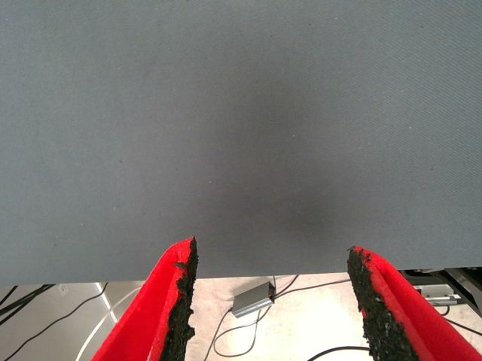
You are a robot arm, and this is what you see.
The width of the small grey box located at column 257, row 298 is 0.11 m.
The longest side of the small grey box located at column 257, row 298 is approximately 0.23 m.
